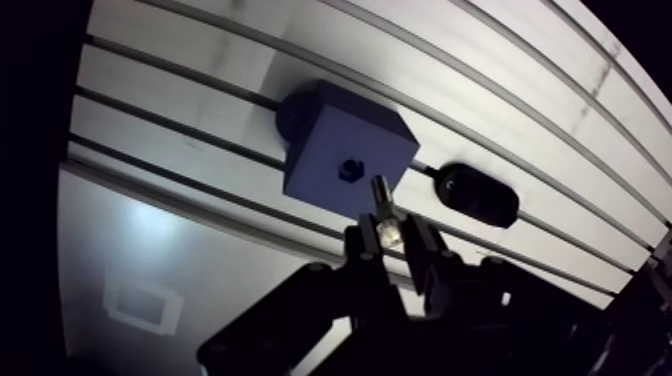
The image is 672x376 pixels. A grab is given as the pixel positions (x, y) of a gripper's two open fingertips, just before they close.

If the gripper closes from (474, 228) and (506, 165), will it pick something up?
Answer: Yes

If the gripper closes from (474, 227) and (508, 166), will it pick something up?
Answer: Yes

